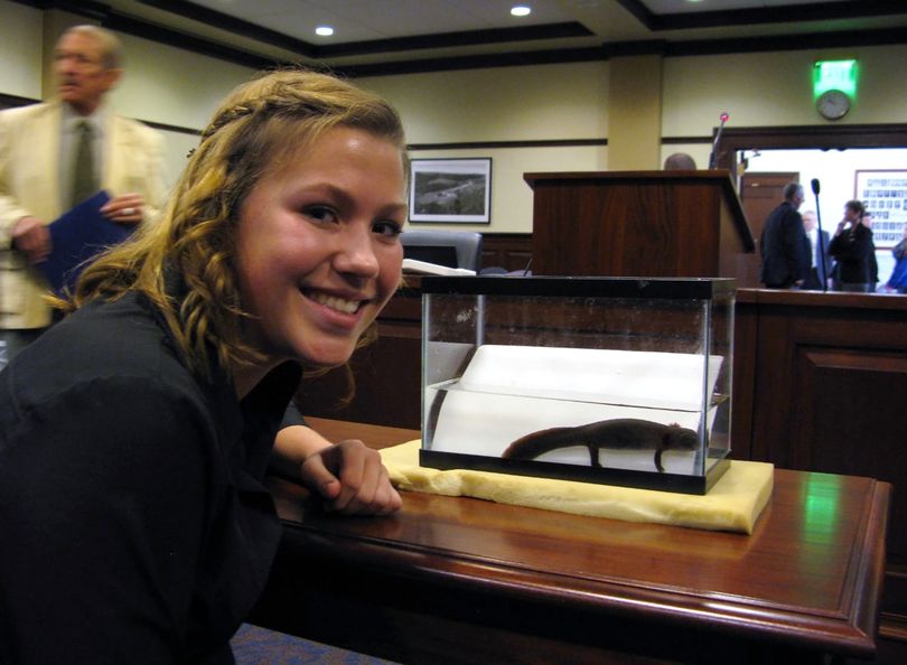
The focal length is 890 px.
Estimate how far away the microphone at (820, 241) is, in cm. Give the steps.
Opposite edges: (814, 177), (824, 290)
Actual size parallel to the image plane ≈ 39.8 cm
Apparent size = √((824 - 814)² + (290 - 177)²) = 113 px
Depth = focal length × actual size / apparent size = 890 × 39.8 / 113 = 313.5 cm
